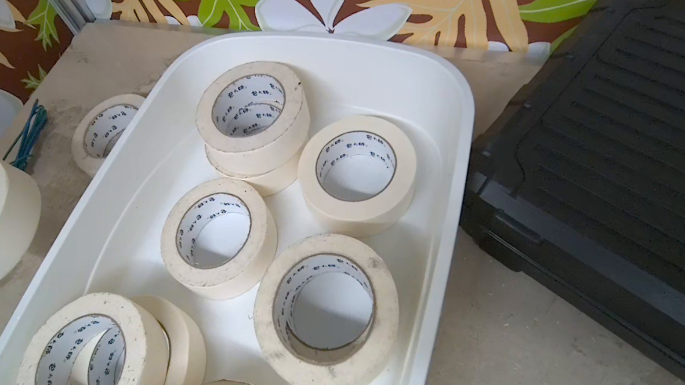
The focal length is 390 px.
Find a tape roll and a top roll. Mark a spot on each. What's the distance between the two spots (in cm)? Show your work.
Tape roll: pixel (359, 154), depth ≈ 43.7 cm
Top roll: pixel (251, 113), depth ≈ 46.4 cm
Offset in the image plane ≈ 13.4 cm
Depth offset = 46.4 − 43.7 = 2.7 cm
Total distance = √(offset in the image plane² + depth offset²) = √(13.4² + 2.7²) = 13.7 cm
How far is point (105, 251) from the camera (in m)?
0.40
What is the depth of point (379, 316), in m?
0.28
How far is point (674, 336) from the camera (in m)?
0.26
